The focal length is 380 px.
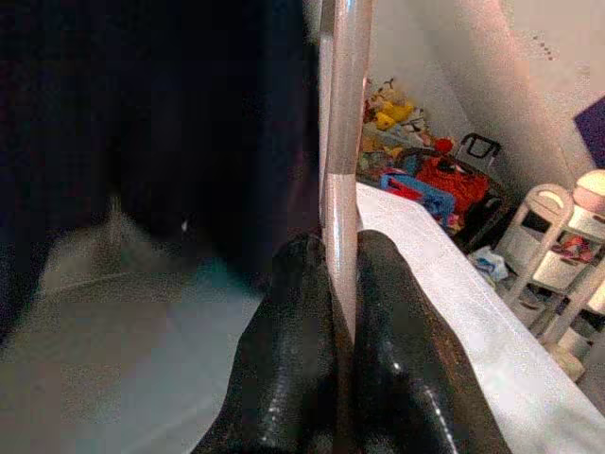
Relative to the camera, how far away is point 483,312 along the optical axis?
1.450 ft

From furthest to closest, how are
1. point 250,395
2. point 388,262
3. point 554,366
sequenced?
point 554,366 > point 388,262 > point 250,395

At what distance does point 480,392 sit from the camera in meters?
0.058

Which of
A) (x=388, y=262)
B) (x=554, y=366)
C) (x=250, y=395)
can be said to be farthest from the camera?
(x=554, y=366)

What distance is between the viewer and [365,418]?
6.4 centimetres

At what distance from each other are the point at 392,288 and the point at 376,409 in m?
0.020

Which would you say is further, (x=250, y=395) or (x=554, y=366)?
(x=554, y=366)

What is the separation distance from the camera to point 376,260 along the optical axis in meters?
0.077

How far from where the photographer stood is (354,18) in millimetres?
76

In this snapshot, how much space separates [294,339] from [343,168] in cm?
4.2

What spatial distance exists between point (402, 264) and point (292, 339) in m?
0.030

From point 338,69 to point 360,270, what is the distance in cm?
4.2

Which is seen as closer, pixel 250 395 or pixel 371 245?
pixel 250 395

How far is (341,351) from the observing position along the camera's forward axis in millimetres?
71

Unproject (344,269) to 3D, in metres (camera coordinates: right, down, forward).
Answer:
(0.009, 0.009, 0.078)

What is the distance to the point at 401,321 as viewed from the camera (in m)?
0.063

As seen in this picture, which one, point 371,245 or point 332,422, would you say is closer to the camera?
point 332,422

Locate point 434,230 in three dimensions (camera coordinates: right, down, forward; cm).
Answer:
(23.0, 1.3, 66.8)

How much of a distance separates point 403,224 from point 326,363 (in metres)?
0.611

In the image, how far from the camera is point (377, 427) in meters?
0.062

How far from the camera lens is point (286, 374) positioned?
0.056 metres

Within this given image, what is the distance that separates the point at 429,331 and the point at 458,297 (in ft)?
1.427

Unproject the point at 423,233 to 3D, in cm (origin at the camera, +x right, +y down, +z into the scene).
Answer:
(20.0, 1.7, 63.8)
